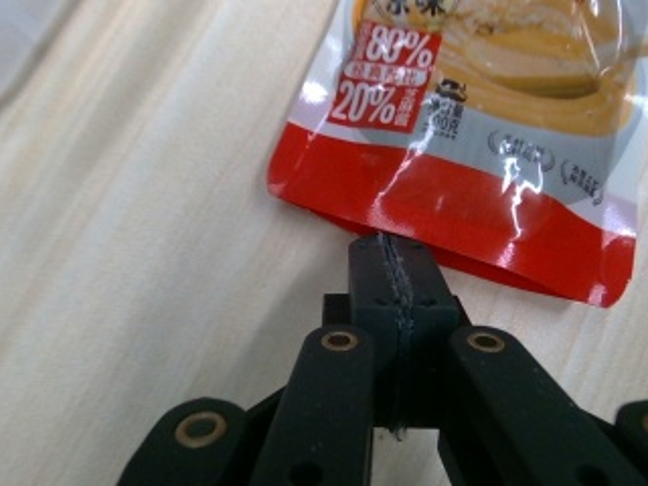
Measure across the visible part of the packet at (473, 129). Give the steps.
Real span ≈ 9.3 cm
Edges: (297, 103), (641, 154)
Span in pixels = √((641 - 297)² + (154 - 103)²) = 348 px
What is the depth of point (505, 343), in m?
0.071
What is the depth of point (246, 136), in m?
0.121
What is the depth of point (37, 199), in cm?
11.6
